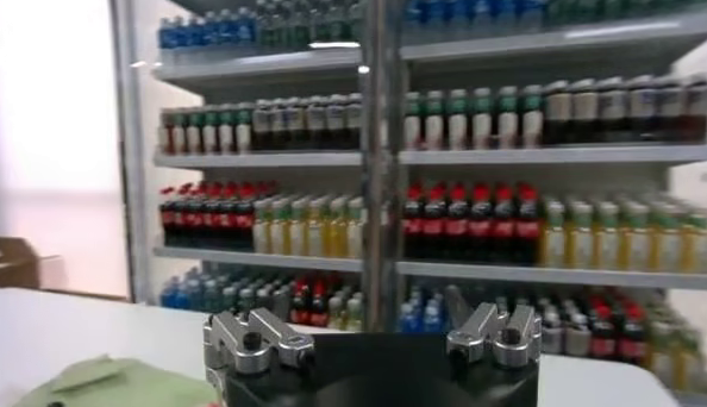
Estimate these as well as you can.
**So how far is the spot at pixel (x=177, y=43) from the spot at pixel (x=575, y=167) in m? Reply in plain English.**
Around 1.56m.

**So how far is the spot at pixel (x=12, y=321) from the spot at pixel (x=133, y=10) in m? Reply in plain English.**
Around 1.34m.

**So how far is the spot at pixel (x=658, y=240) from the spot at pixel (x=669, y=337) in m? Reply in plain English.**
Around 0.27m.

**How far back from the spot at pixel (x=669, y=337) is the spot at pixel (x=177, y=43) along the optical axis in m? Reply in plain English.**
0.48m.

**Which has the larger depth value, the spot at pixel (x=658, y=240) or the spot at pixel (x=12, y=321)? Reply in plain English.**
The spot at pixel (x=658, y=240) is the more distant one.

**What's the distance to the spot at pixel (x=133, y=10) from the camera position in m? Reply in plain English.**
Close to 1.57m.

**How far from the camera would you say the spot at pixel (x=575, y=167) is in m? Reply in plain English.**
I'd say 1.40m.

